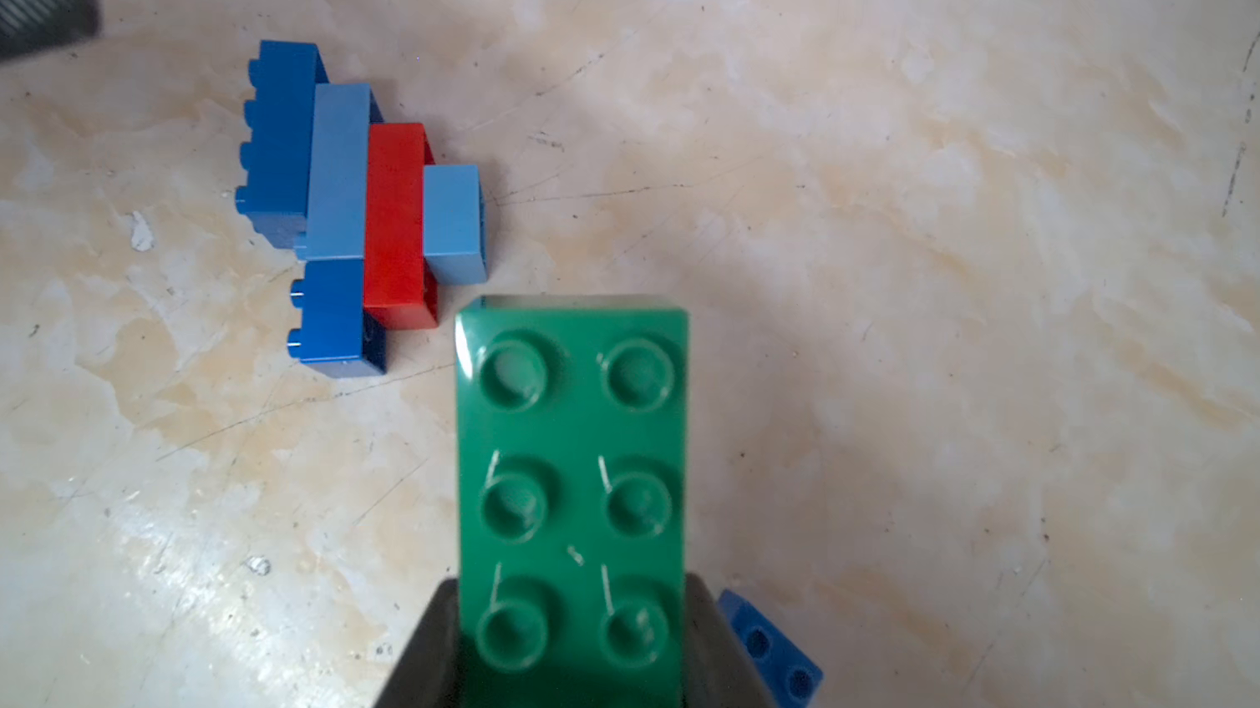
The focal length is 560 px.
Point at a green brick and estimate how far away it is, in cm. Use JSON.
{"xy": [573, 369], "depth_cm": 8.1}
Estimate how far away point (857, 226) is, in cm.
23.9
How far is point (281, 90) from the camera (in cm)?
20.4
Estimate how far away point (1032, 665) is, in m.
0.198
